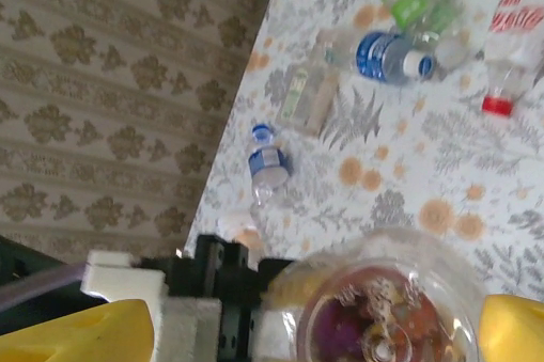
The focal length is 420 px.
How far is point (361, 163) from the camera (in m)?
0.577
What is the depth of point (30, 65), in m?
0.668
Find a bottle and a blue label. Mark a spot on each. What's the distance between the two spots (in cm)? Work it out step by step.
Bottle: at (529, 13), depth ≈ 40.4 cm
Blue label: at (268, 157), depth ≈ 65.3 cm
Difference in the image plane ≈ 31.3 cm
Depth difference = 65.3 - 40.4 = 24.9 cm
Straight-line distance = sqrt(difference in the image plane^2 + depth difference^2) = sqrt(31.3^2 + 24.9^2) = 40.0 cm
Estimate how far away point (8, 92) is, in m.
0.657
